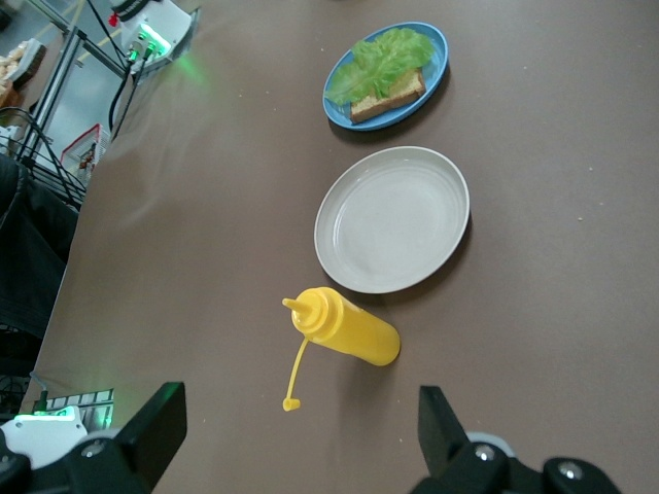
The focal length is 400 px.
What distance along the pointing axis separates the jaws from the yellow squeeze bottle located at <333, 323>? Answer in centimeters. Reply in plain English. Measured along the approach axis, the fingertips are short of the yellow squeeze bottle located at <333, 323> by 14.5 cm.
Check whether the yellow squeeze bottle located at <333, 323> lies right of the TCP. yes
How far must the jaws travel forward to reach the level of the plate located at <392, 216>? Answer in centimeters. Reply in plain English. The axial distance from the jaws to the plate located at <392, 216> is 34.5 cm.
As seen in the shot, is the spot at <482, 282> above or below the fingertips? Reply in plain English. The spot at <482, 282> appears above the fingertips in the shot.
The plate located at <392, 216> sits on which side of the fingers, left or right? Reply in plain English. The lateral correction needed for the plate located at <392, 216> is to the right.
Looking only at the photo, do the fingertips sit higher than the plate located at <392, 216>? No.
